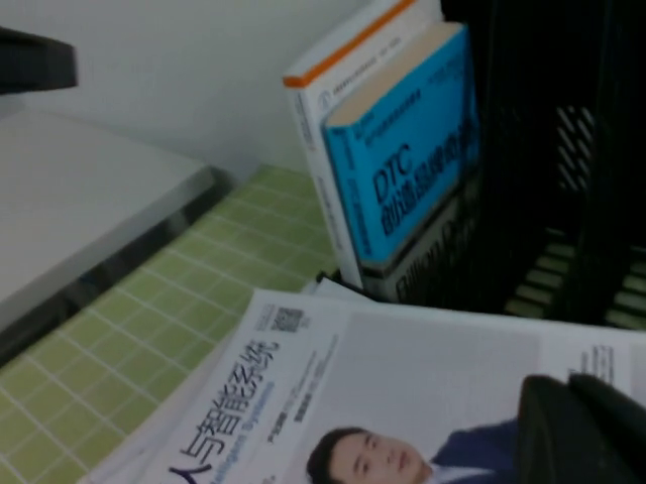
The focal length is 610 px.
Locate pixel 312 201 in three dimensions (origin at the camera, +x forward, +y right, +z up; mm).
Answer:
(742, -3, 59)

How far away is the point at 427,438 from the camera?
320 millimetres

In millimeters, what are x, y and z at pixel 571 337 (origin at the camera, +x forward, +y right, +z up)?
(361, 151, -52)

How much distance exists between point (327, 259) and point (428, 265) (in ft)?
0.509

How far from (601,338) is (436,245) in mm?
186

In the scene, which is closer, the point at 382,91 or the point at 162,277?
the point at 382,91

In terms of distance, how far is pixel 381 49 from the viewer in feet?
1.499

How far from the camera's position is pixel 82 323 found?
65.4 cm

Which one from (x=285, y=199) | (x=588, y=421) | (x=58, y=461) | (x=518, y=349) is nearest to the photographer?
(x=588, y=421)

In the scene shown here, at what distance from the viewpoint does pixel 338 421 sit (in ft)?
1.131

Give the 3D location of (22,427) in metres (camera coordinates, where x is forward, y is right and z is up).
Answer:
(0.558, -0.265, -0.162)

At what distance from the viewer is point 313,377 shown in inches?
14.79

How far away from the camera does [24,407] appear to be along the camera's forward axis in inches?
22.66

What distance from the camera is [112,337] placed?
2.058ft

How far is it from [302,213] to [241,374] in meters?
0.355

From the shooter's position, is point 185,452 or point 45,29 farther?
point 45,29

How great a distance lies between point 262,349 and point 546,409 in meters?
0.319

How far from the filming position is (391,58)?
46.7cm

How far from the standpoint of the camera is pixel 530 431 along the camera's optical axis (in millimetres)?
108

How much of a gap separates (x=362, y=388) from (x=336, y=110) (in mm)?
190

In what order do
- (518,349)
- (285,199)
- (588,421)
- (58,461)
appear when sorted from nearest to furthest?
(588,421)
(518,349)
(58,461)
(285,199)

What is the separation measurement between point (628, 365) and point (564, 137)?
25.6 cm

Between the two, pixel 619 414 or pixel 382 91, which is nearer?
pixel 619 414
